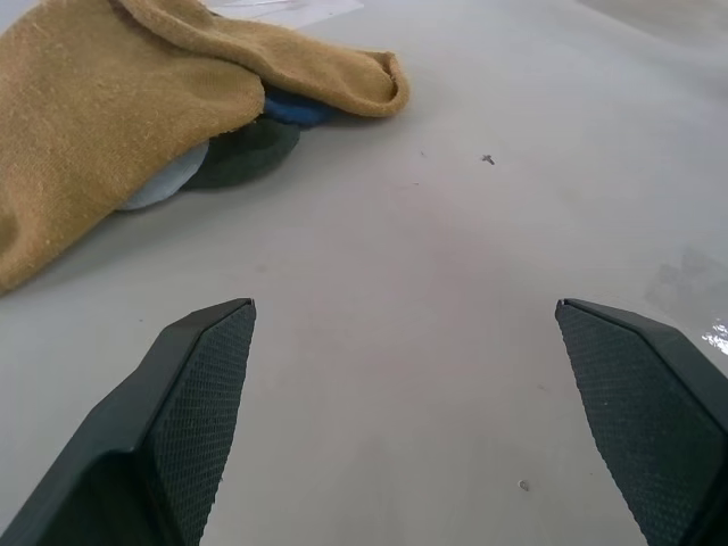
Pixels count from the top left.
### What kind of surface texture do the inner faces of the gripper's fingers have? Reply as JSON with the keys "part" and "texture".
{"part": "inner faces of gripper fingers", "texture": "fine grid of small bumps"}

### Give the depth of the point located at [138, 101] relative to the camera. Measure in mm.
Somewhere near 176 millimeters.

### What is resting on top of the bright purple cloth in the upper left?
The large cloth in the upper left is mustard-tan, not bright purple, and nothing is resting on top of it.

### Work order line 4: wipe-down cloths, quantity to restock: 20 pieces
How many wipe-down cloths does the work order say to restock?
The work order says to restock 20 pieces.

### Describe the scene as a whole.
Two dark gripper fingers reach in from the bottom corners over a pale, mostly bare surface with a few specks and smudges. In the upper left, a fabric item is draped over several smaller items that peek out from underneath.

